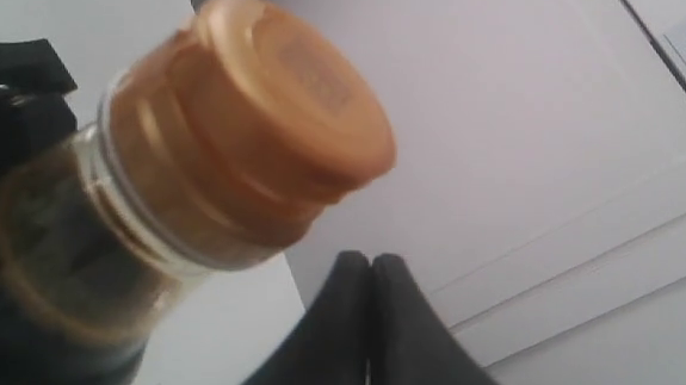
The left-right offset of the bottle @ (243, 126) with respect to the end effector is 0.02 m left.
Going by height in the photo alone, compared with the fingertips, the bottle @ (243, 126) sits higher.
